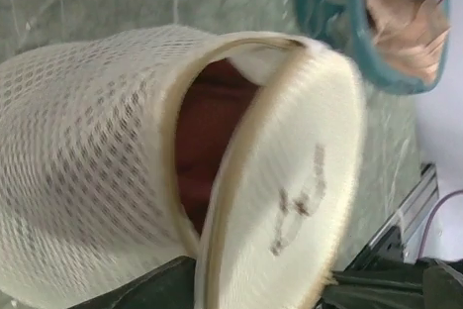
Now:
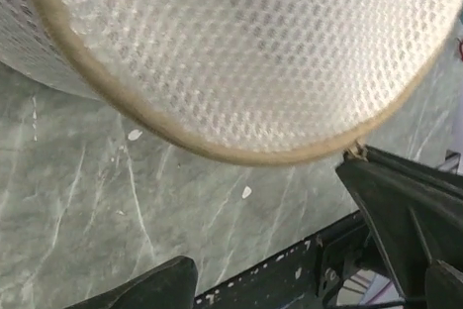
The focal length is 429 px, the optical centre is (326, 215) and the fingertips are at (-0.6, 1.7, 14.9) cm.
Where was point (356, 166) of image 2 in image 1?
[332, 291]
